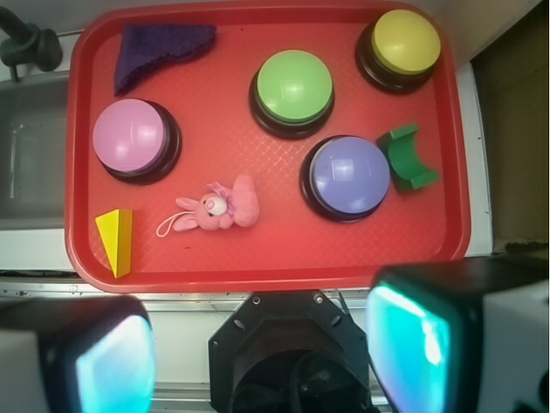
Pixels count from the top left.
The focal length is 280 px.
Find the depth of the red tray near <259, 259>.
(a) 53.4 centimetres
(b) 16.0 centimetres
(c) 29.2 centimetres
c
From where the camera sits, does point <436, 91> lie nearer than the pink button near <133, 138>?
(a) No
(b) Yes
a
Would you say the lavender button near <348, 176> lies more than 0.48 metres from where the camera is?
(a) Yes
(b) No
b
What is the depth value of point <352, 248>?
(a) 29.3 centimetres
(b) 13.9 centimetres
a
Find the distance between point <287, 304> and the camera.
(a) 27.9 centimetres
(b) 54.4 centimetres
a
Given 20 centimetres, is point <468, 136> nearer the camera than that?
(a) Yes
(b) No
b
